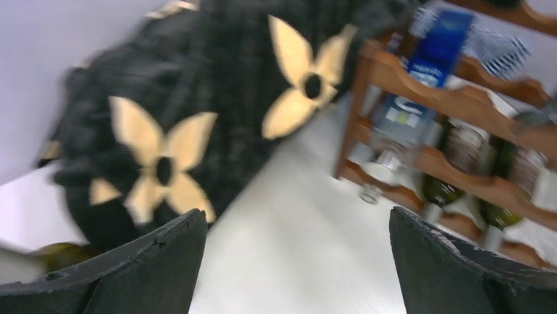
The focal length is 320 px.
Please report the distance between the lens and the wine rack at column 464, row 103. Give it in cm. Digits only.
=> 31.8
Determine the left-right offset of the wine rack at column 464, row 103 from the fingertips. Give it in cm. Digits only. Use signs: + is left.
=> -16.9
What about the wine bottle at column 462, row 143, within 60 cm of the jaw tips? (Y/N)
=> Y
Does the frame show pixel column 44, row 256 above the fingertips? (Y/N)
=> N
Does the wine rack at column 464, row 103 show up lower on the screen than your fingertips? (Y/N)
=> N
